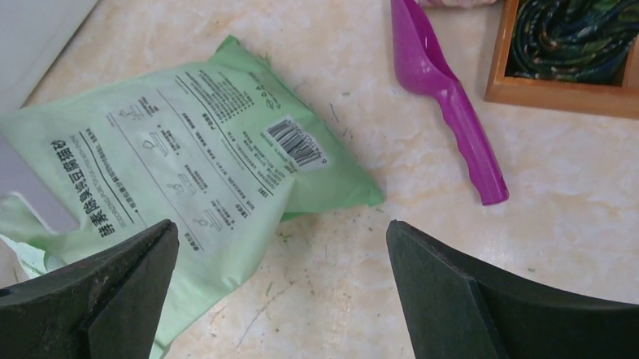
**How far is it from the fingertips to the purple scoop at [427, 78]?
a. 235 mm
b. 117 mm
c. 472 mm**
a. 235 mm

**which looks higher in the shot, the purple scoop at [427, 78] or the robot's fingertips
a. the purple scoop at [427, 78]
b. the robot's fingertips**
a. the purple scoop at [427, 78]

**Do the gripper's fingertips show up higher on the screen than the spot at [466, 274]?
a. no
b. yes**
b. yes

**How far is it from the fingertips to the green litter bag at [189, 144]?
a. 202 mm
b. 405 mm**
a. 202 mm

